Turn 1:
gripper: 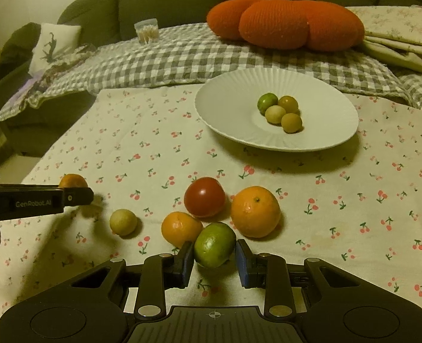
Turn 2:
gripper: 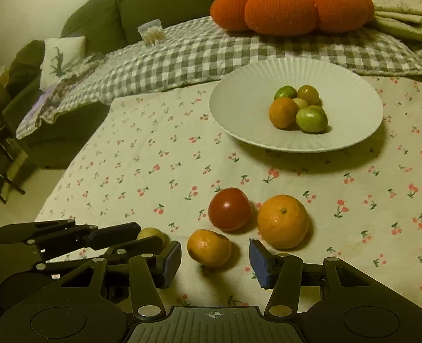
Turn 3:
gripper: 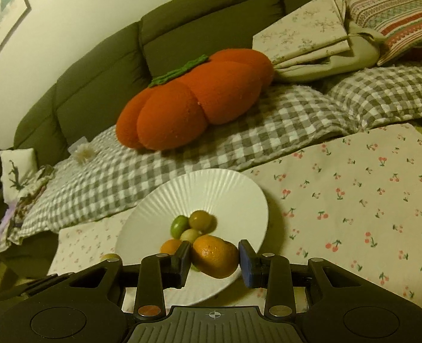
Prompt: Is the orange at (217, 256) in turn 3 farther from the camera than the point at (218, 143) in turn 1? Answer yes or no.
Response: no

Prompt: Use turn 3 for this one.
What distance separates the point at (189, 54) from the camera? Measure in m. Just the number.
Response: 0.767

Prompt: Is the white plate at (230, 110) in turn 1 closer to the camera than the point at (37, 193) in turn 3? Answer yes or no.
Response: yes

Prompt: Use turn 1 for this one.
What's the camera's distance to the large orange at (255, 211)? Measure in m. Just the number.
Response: 0.167

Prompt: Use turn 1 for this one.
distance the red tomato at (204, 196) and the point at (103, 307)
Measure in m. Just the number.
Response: 0.141

